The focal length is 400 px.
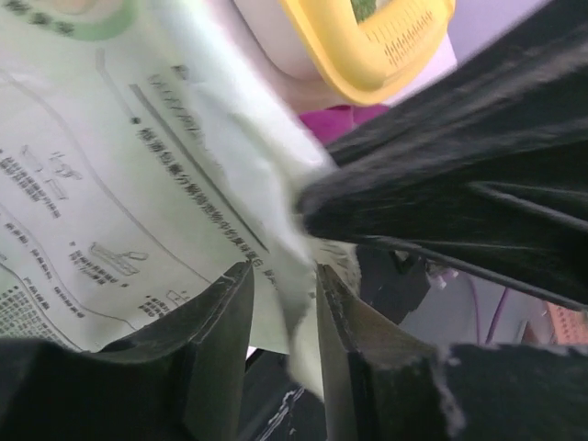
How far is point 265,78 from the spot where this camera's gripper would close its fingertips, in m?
0.30

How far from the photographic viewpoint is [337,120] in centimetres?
38.1

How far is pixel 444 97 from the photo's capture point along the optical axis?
0.08 m

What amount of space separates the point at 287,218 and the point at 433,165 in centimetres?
3.3

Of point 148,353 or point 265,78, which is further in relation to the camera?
point 265,78

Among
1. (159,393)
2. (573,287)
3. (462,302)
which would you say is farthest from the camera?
(462,302)

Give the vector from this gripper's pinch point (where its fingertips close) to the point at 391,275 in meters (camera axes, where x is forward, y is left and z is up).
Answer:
(0.362, -0.129, -0.052)

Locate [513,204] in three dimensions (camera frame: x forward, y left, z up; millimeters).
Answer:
(82, -45, 3)

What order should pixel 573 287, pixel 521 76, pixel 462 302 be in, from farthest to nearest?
pixel 462 302 > pixel 573 287 > pixel 521 76

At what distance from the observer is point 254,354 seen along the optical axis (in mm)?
374

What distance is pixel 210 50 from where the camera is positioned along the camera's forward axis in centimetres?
8.2

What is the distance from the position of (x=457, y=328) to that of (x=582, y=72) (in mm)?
607

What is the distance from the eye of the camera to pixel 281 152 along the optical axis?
0.283ft

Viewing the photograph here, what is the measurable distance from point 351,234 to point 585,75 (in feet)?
0.17

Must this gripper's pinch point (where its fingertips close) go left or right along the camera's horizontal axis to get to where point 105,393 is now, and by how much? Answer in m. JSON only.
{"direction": "left", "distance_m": 0.018}

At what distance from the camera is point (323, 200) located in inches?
3.30

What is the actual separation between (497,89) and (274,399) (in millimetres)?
369

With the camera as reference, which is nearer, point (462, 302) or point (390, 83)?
point (390, 83)

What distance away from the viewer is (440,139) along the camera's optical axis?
7.8cm

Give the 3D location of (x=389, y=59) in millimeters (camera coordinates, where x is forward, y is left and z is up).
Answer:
(385, -92, 156)

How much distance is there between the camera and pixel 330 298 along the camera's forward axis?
10.4 cm

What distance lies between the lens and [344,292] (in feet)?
0.36

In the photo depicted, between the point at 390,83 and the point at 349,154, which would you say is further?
the point at 390,83

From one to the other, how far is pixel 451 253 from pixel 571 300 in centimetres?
3.4

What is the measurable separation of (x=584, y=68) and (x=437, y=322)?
1.837 feet

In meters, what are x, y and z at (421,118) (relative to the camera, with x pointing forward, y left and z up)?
(0.084, -0.027, 0.022)

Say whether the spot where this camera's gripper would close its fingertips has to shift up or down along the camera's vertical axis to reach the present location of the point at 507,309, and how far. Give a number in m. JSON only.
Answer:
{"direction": "down", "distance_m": 0.146}
